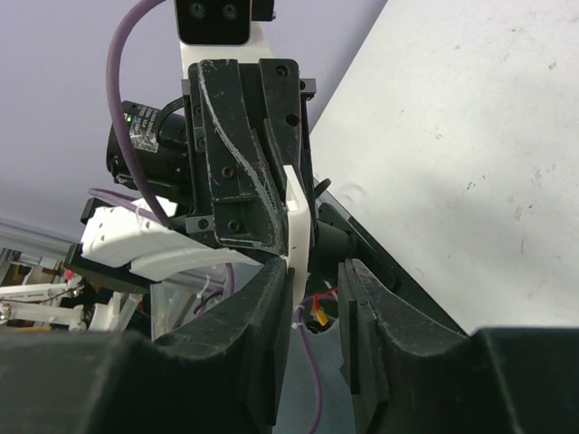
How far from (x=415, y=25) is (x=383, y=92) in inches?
4.17

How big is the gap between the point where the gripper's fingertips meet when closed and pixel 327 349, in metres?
0.347

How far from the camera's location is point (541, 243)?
0.972 feet

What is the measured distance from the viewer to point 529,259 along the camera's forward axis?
30.0cm

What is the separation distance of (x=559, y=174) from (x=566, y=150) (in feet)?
0.068

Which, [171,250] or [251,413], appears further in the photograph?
[171,250]

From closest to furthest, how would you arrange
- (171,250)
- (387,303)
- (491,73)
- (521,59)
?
1. (387,303)
2. (521,59)
3. (491,73)
4. (171,250)

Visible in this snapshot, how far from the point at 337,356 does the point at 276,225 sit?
0.333 m

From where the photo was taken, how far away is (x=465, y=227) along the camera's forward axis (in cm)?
36.2

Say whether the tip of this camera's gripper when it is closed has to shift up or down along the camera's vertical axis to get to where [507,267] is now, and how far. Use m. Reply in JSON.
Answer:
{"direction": "down", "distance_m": 0.024}

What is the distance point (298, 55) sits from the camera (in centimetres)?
65.1

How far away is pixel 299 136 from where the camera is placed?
0.203 metres

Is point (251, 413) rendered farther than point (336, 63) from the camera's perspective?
No

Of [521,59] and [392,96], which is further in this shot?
[392,96]

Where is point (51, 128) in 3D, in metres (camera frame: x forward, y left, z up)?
(0.590, 0.341, 0.127)

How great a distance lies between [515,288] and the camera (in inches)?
11.89

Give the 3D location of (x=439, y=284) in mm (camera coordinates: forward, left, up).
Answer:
(366, -144, -65)

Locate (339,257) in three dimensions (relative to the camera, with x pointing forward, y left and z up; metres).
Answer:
(0.452, -0.059, -0.046)

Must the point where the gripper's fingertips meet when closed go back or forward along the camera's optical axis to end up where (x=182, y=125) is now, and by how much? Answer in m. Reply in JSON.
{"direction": "forward", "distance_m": 0.145}

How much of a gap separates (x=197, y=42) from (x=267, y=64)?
0.049 metres

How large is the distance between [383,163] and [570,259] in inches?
10.35

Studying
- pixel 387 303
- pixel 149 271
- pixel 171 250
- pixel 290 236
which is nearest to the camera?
pixel 387 303

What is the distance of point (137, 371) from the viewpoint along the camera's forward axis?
1.41 inches

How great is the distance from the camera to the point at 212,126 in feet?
0.709

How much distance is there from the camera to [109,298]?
1.384 meters

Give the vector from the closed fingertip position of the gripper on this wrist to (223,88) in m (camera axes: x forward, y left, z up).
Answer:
(0.062, 0.045, 0.086)

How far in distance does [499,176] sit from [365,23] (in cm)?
43.0
